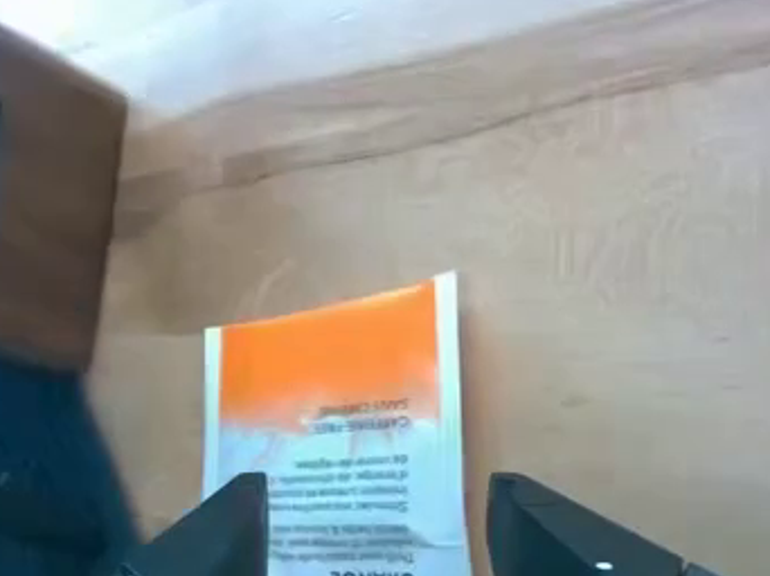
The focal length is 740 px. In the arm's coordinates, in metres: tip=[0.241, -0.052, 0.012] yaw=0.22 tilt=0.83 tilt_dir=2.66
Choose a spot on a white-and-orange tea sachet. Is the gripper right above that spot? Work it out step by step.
White-and-orange tea sachet: at (350, 493)
Where the gripper would land: (466, 513)
Gap right in the picture ~ -0.025 m
Gap up in the picture ~ 0.004 m
Picture right, in the arm's axes = (cos(yaw), sin(yaw)) = (cos(0.22), sin(0.22)) = (0.976, 0.218)
Picture up, in the arm's axes = (-sin(yaw), cos(yaw)) = (-0.218, 0.976)
Move = gap right * picture right + gap up * picture up = -0.025 * (0.976, 0.218) + 0.004 * (-0.218, 0.976) = (-0.025, -0.002) m
Target = tip + move = (0.241, -0.052) + (-0.025, -0.002) = (0.216, -0.054) m
Length of the move = sqrt((-0.025)**2 + (-0.002)**2) = 0.025 m
Lined up (within 0.02 m)? 0.025 >= 0.02, so no
